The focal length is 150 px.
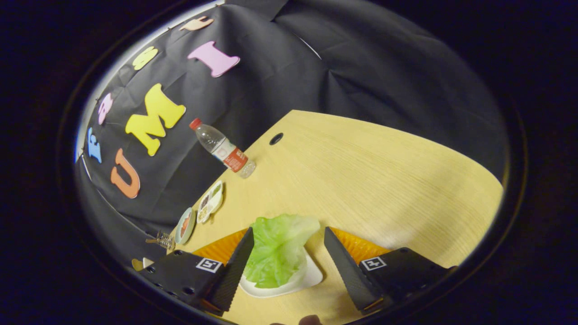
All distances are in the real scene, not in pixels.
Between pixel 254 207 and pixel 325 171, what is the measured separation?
0.547 feet

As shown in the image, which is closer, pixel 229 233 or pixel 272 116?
pixel 229 233

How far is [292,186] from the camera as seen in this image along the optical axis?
269 mm

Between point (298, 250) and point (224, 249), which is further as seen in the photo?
point (298, 250)

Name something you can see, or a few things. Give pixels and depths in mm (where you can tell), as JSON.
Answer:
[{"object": "light green lettuce leaf", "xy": [277, 250]}, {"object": "wooden table", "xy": [361, 180], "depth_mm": 193}, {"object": "plastic water bottle", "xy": [223, 149]}, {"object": "small white tray", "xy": [312, 276]}]

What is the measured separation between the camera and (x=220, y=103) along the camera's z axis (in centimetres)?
58.3

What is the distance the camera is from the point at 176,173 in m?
0.603

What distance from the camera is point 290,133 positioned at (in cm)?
45.3

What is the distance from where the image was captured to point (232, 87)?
569mm

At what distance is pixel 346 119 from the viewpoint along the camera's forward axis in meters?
0.332

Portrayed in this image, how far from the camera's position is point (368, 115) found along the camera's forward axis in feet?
2.360

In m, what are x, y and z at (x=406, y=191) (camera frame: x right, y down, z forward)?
(0.141, 0.038, 0.137)

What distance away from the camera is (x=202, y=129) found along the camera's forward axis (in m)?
0.309

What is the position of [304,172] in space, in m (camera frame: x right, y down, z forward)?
(0.021, 0.017, 0.280)

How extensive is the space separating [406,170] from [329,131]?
21.9cm

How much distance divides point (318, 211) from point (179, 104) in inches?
31.42

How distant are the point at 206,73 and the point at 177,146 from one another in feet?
1.490

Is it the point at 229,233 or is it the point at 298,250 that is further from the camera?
the point at 229,233
